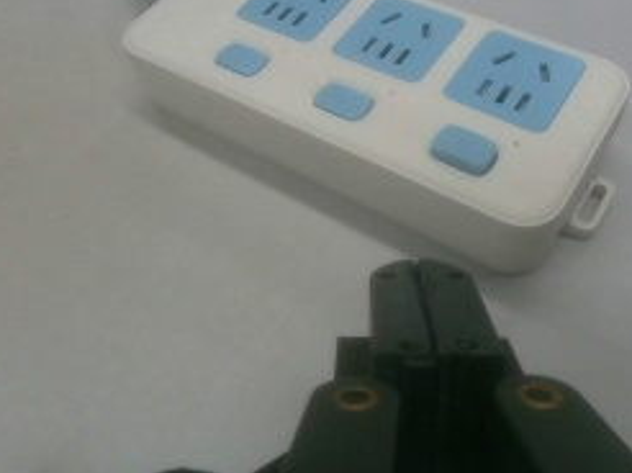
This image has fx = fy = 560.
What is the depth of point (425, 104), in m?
0.170
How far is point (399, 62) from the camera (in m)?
0.180
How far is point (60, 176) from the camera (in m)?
0.208
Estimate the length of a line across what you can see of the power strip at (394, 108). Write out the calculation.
Physical span: about 17.5 cm
Opposite edges: (140, 18), (609, 185)
Span in the image = sqrt((609 - 140)^2 + (185 - 18)^2) = 498 px
